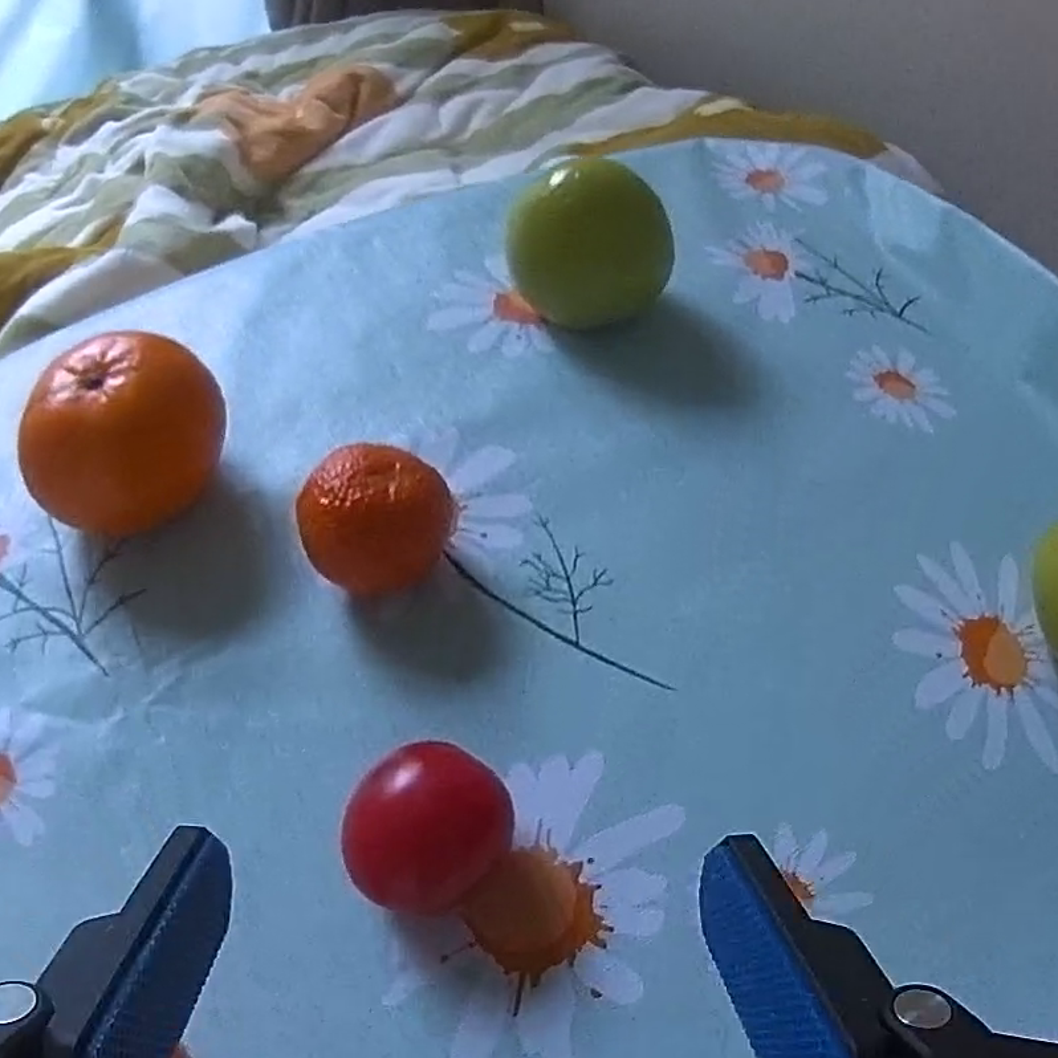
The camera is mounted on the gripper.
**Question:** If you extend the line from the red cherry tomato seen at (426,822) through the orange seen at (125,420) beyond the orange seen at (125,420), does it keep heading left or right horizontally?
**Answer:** left

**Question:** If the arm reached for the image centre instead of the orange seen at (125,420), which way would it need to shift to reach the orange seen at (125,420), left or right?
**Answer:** left

